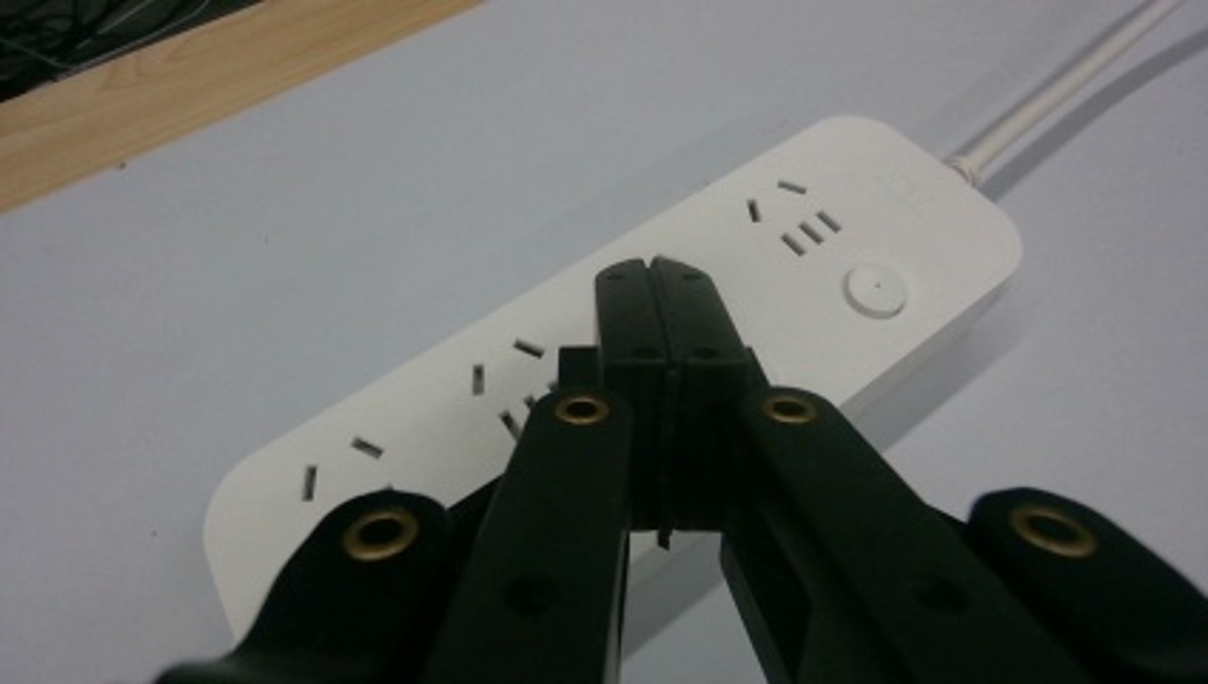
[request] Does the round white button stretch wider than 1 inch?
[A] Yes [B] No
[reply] B
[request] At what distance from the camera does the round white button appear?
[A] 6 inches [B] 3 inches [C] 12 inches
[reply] A
